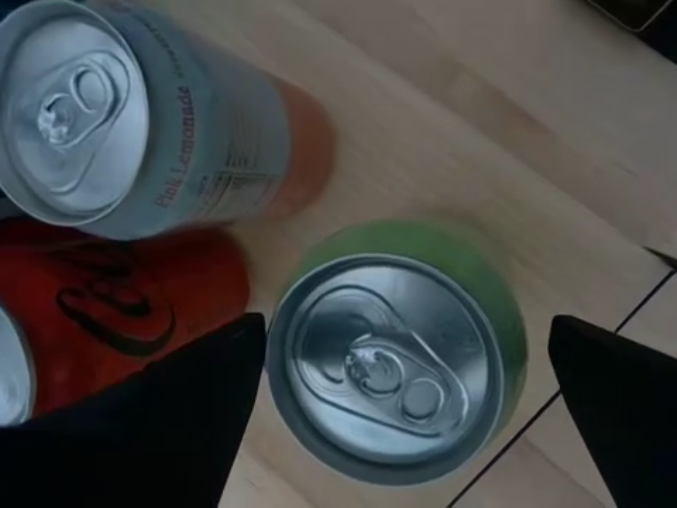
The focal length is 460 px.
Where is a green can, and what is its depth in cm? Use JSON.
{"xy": [398, 346], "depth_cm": 9.9}
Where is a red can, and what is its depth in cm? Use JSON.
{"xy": [47, 319], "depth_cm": 13.5}
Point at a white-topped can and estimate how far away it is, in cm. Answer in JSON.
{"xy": [134, 122], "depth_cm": 11.0}
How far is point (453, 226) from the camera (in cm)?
21.4
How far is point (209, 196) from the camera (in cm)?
13.5
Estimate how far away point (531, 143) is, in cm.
23.8
